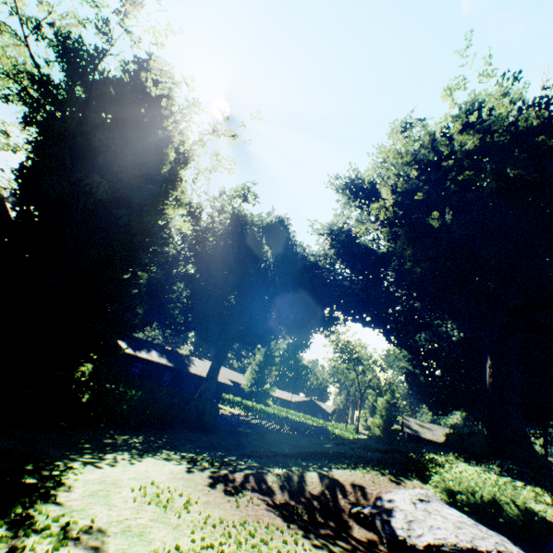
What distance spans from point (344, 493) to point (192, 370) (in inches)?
1442

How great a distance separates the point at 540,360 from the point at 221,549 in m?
30.6

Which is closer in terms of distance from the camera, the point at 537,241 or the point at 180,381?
the point at 537,241

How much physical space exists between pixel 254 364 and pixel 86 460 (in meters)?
66.5

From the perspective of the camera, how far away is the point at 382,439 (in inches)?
801

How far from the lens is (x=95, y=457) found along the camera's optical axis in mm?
9026

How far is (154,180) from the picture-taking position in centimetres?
1569

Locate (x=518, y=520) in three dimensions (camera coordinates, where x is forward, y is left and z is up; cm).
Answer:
(813, -660, -664)

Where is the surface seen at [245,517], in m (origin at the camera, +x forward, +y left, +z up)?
(6.94, 0.71, -5.56)

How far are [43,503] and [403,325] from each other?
27.8 metres

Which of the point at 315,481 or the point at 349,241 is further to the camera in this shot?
the point at 349,241

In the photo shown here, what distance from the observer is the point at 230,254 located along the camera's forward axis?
34.7 m

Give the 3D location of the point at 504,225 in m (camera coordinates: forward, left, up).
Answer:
(21.67, -16.87, 3.81)

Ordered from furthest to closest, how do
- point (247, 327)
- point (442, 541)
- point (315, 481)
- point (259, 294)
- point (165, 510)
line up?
point (259, 294) > point (247, 327) > point (315, 481) > point (442, 541) > point (165, 510)

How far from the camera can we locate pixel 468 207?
22756 millimetres

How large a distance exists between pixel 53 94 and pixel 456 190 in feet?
84.8

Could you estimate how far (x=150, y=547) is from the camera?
4.77m

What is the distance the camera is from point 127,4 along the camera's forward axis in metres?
11.4

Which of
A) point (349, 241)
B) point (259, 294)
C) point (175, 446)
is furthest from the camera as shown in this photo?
point (259, 294)

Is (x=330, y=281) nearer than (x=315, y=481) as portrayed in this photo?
No

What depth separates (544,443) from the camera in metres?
46.5

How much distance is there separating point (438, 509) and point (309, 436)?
21114mm

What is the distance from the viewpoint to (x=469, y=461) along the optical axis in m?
13.5
